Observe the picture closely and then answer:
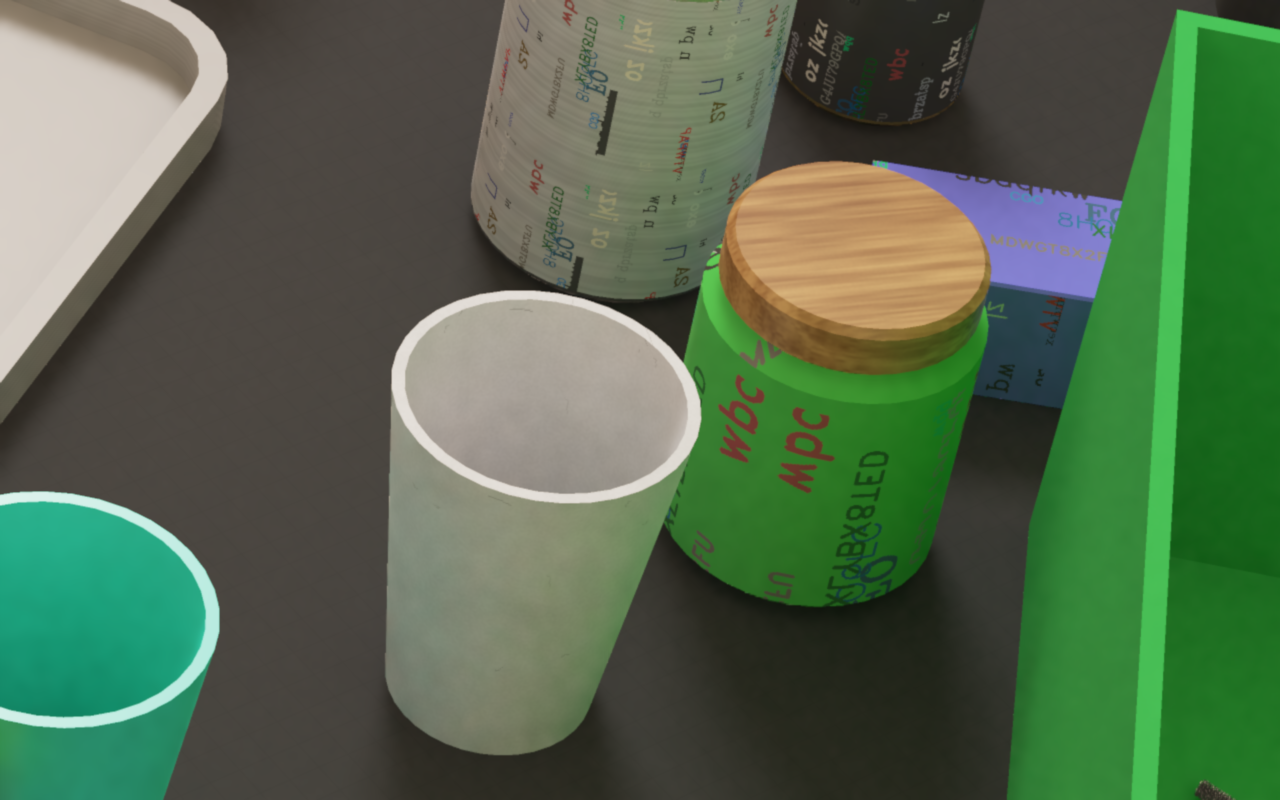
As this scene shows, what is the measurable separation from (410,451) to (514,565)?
36 mm

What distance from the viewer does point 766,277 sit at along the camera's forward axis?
134.4cm

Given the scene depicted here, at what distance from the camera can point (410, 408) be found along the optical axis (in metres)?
1.315

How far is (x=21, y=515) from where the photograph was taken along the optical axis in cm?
125.5

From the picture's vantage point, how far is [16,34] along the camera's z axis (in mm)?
1511

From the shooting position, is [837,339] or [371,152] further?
[371,152]

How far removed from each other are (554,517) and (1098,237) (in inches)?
9.60

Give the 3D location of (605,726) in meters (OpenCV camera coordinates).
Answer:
(-0.008, 0.079, 1.357)

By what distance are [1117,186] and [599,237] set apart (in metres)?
0.170

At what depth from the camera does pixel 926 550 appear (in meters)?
1.407

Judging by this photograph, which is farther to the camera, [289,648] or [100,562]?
[289,648]

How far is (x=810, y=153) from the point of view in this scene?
1534 mm

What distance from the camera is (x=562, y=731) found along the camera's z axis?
134.8cm

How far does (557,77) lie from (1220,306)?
18.3cm

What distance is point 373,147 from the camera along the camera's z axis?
150.5cm

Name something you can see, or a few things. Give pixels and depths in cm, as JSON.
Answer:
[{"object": "cup", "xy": [507, 558], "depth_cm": 128.9}]

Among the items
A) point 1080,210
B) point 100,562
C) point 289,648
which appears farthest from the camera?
point 1080,210

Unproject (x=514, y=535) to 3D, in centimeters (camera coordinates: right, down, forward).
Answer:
(-2.9, 3.1, 128.3)
